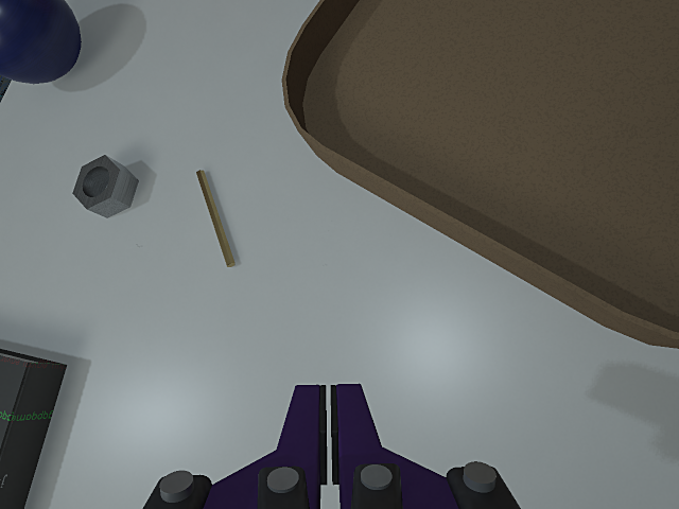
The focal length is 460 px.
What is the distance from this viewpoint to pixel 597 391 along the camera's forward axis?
0.499ft

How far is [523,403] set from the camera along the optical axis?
158mm

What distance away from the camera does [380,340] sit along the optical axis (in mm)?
179

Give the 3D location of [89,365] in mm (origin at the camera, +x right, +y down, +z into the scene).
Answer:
(-118, 53, 218)

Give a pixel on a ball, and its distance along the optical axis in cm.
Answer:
(37,40), 24.0 cm

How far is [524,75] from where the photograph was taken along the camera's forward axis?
7.31 inches

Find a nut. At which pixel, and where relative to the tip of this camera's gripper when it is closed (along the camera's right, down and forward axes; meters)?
(98, 180), offset (-0.123, -0.071, 0.141)

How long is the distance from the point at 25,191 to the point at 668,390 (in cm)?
31.8

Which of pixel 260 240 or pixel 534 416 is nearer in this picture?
pixel 534 416

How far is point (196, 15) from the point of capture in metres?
0.258

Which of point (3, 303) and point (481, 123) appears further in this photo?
point (3, 303)

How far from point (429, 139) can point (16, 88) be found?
268mm

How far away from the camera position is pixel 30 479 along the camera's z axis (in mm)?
209

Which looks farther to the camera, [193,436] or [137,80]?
[137,80]

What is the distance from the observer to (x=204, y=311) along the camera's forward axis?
206mm

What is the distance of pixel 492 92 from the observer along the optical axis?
18.8cm

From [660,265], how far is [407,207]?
8.7 centimetres

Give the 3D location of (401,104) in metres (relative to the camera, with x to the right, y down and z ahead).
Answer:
(0.027, -0.065, 0.200)

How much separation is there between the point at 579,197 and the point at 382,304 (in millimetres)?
82
